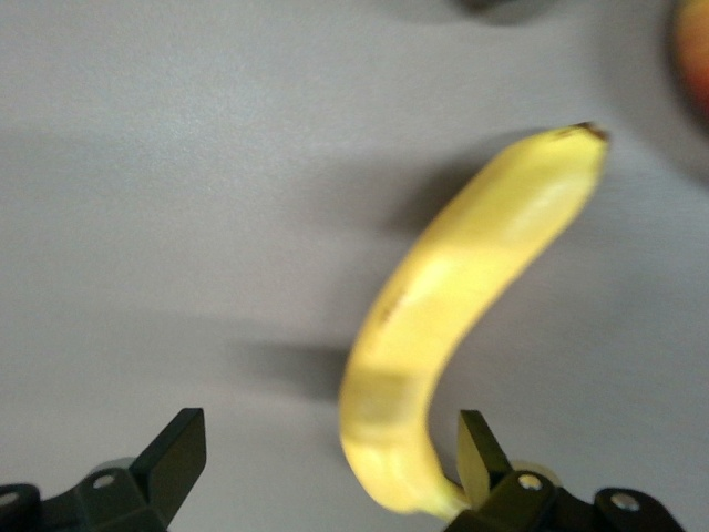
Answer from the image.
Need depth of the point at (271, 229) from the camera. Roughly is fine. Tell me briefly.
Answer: Roughly 20 centimeters from the viewpoint.
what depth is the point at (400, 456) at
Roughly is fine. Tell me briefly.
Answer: Estimated at 18 centimeters.
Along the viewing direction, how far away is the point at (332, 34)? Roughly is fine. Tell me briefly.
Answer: It's 18 centimeters away.
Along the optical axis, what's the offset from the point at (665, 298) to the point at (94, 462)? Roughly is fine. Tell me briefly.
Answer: Roughly 5 centimeters.
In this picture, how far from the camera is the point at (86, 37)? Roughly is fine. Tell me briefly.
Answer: 19 centimeters, roughly.
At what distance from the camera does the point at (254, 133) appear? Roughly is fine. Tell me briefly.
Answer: 19 centimeters, roughly.
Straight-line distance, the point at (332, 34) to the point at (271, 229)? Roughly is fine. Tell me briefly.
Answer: Around 9 centimeters.
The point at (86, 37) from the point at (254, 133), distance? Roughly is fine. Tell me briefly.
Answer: Straight line: 8 centimeters.
